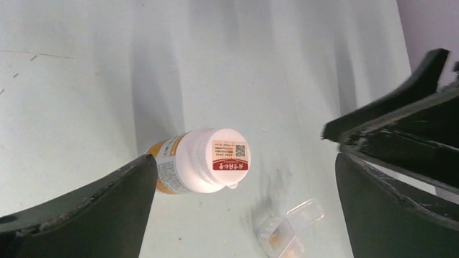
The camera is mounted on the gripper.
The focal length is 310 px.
the white pill bottle sideways distance from gripper - 2.9cm to the left
gripper advance to level with the white pill bottle - 3.3cm
